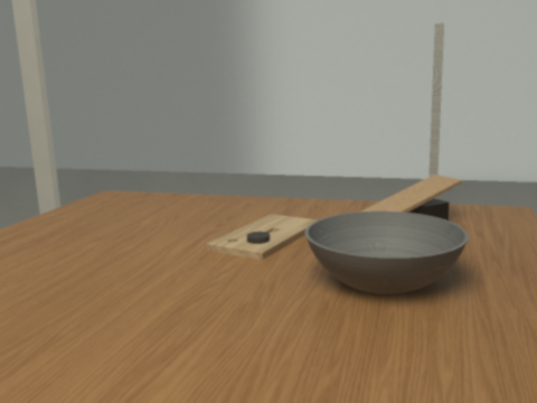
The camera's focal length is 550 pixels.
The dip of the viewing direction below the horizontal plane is 13 deg.
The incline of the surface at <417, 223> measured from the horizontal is 68 deg.
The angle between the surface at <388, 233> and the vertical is 32 deg.
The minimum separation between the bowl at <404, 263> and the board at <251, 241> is 6.9 centimeters.
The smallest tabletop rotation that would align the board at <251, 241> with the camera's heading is 31 deg.
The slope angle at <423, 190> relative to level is 14 deg.
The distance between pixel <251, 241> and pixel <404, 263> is 21.3 centimeters.
